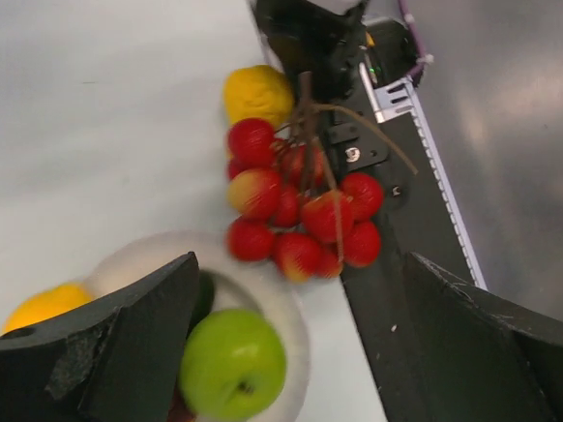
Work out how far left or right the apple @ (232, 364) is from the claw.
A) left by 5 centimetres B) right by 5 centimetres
A
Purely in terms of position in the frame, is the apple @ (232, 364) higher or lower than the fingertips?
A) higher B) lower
B
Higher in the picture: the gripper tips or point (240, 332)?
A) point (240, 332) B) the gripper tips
B
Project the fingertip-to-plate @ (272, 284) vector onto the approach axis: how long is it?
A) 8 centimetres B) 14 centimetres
A
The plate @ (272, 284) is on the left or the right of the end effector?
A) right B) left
B
